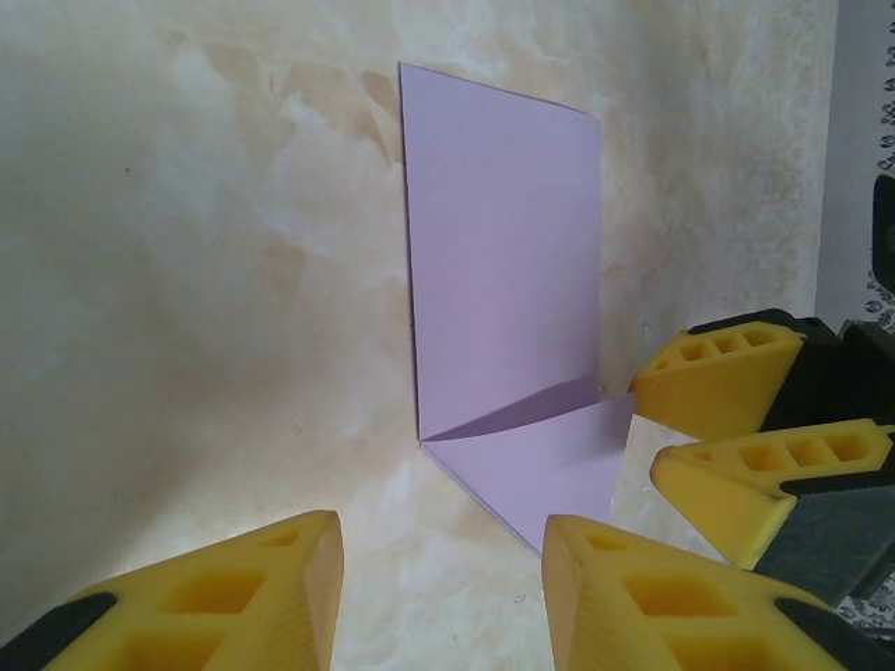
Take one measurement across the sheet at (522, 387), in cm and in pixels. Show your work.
True size ≈ 15.1 cm
Endpoints: (506, 91), (532, 549)
Size in pixels = sqrt((532 - 506)^2 + (549 - 91)^2) = 459 px
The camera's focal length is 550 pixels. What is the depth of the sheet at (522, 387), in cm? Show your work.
Depth = focal length * true size / size in pixels = 550 * 15.1 / 459 = 18.1 cm
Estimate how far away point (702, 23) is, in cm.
27.9
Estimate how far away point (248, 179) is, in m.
0.107
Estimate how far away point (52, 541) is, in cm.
8.7
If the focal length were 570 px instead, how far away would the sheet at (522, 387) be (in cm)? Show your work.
Depth = focal length * true size / size in pixels = 570 * 15.1 / 459 = 18.8 cm
